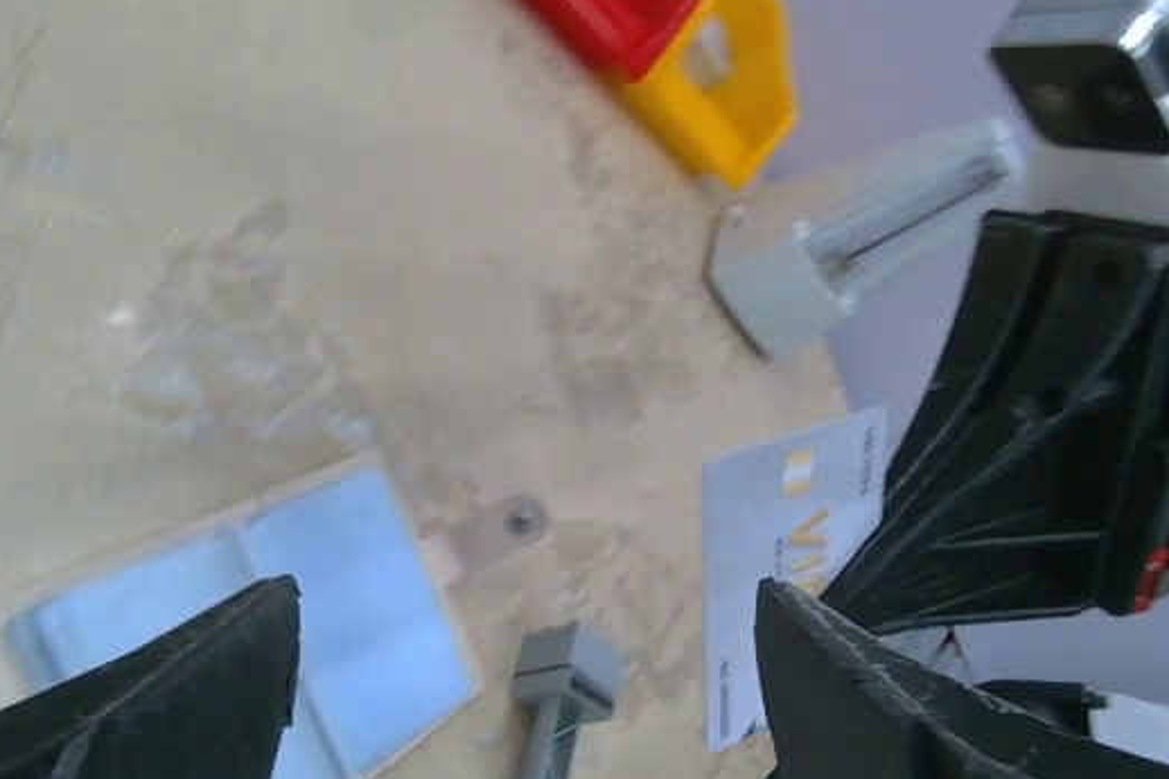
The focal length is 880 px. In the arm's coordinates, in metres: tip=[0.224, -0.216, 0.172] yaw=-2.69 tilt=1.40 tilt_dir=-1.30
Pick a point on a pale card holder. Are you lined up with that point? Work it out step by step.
Pale card holder: pixel (790, 502)
Where the gripper would land if it went straight down: (118, 720)
Gap right in the image ≈ 0.077 m
Gap up in the image ≈ 0.039 m
Image right, in the arm's axes = (cos(yaw), sin(yaw)) = (cos(-2.69), sin(-2.69)) = (-0.900, -0.436)
Image up, in the arm's axes = (-sin(yaw), cos(yaw)) = (0.436, -0.900)
Move = gap right * image right + gap up * image up = 0.077 * (-0.900, -0.436) + 0.039 * (0.436, -0.900) = (-0.052, -0.069) m
Goal = tip + move = (0.224, -0.216) + (-0.052, -0.069) = (0.172, -0.285) m
Distance to move = sqrt((-0.052)^2 + (-0.069)^2) = 0.086 m
Lined up (within 0.02 m)? 0.086 >= 0.02, so no
